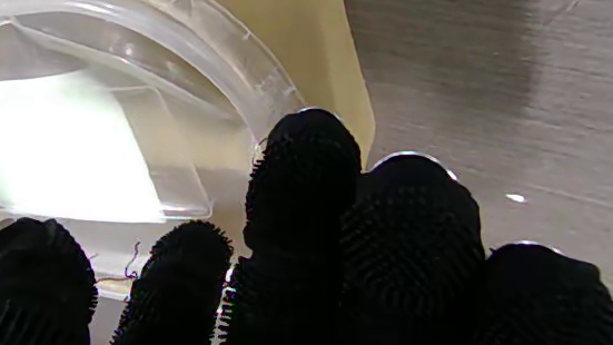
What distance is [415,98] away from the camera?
0.171 m

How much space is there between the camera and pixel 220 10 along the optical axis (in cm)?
12.7

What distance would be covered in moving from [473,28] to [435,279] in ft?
0.236

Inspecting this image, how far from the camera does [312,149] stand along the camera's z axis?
0.114 metres

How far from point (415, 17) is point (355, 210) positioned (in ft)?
0.216

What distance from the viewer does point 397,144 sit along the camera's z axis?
0.614 feet

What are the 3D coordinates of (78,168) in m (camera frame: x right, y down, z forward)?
(-0.073, -0.001, 0.187)

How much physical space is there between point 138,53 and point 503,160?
104 mm

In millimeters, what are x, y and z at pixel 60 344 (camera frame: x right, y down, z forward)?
(-37, 26, 89)

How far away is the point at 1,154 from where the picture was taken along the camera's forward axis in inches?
7.65

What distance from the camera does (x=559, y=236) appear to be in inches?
7.49

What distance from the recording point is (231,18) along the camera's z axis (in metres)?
0.127

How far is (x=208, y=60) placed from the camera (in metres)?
0.126

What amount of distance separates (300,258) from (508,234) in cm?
10.7

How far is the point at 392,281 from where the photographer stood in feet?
0.332

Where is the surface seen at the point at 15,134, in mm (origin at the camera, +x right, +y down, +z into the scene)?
(-93, -12, 186)
